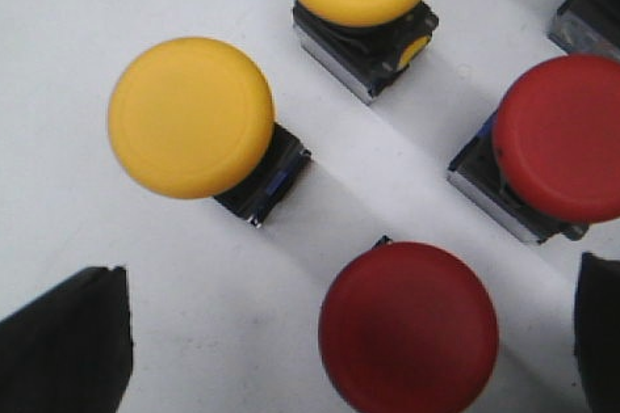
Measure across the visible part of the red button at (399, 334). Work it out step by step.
True size ≈ 3.7 cm
Opposite edges: (319, 334), (497, 334)
Size in the image = 497 - 319 = 178 px
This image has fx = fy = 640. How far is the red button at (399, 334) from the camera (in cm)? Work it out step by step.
Distance = focal length × true size / size in the image = 640 × 3.7 / 178 = 13.3 cm
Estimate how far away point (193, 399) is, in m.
0.20
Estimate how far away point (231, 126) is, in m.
0.14
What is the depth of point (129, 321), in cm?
9.9
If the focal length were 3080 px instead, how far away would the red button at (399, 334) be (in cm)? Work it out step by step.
Distance = focal length × true size / size in the image = 3080 × 3.7 / 178 = 64.0 cm
